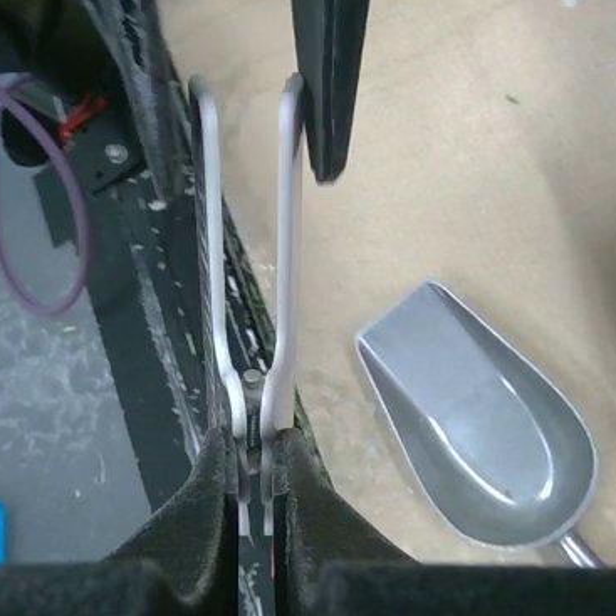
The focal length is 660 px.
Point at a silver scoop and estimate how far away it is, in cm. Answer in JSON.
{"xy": [499, 452], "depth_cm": 34.6}
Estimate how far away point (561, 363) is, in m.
0.338
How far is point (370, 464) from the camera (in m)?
0.381
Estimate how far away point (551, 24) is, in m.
0.353
